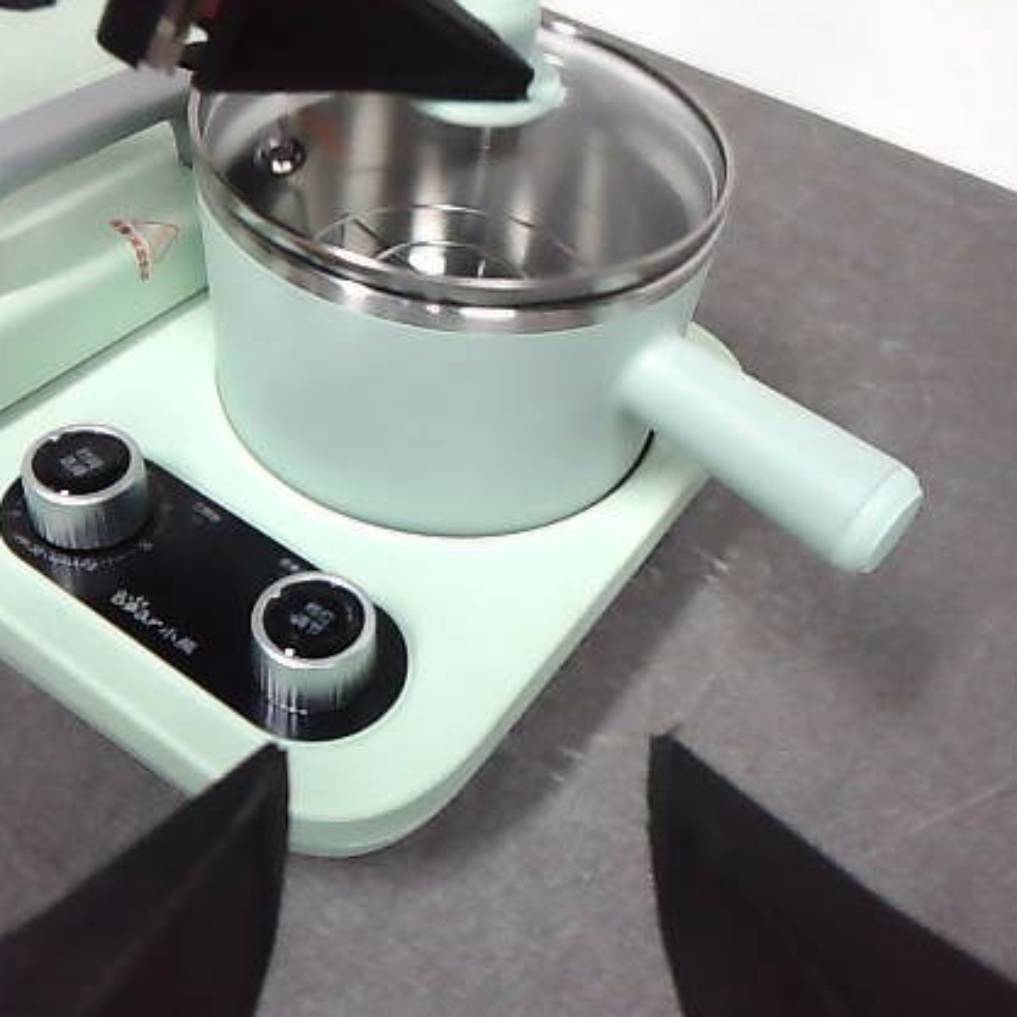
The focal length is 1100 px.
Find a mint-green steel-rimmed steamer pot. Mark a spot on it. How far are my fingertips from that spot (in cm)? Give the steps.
Where the fingertips would meet: pixel (474, 777), depth ≈ 12.3 cm
Mint-green steel-rimmed steamer pot: pixel (459, 286), depth ≈ 27.2 cm
Forward = object depth − fingertip depth = 27.2 − 12.3 = 14.9 cm
Right of the fingertips ≈ -0.3 cm
Down from the fingertips ≈ -8.6 cm
Total distance = √(forward² + right² + down²) = √(14.9² + (-0.3)² + (-8.6)²) = 17.2 cm
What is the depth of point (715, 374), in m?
0.304
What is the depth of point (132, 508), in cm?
31.5
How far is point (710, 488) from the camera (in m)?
0.443
